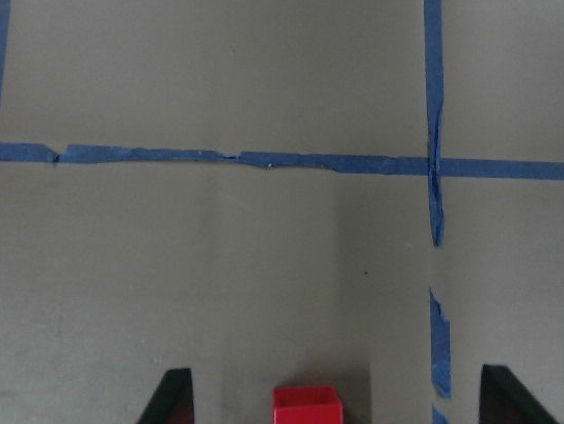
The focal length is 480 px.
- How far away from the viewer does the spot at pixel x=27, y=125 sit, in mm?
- 255 millimeters
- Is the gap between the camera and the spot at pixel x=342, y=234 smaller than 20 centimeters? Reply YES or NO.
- NO
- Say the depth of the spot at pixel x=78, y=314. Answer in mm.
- 245 millimeters
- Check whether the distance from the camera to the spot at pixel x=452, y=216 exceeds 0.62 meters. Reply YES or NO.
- NO
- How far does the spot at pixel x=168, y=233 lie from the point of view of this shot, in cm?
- 25 centimeters
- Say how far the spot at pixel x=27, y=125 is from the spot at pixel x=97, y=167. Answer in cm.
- 4 centimeters
